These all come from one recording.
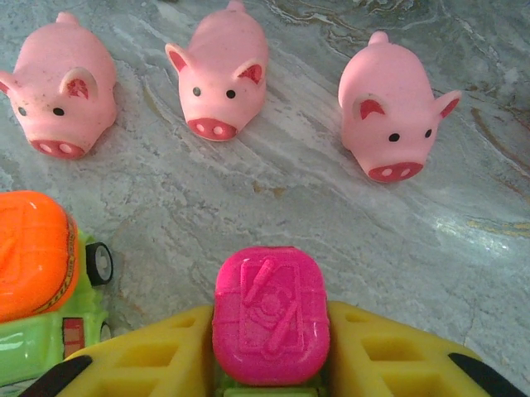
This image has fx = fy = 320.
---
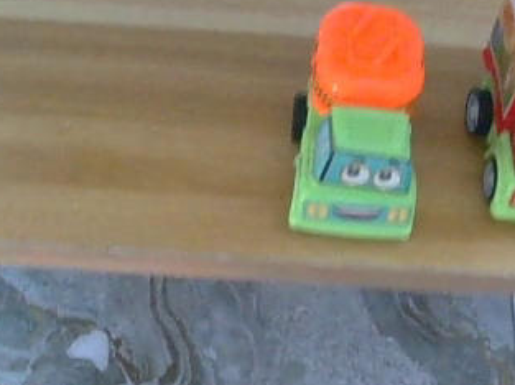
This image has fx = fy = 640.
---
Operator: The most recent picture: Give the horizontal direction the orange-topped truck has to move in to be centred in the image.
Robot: Left.
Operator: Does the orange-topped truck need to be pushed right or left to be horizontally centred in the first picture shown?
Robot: Right.
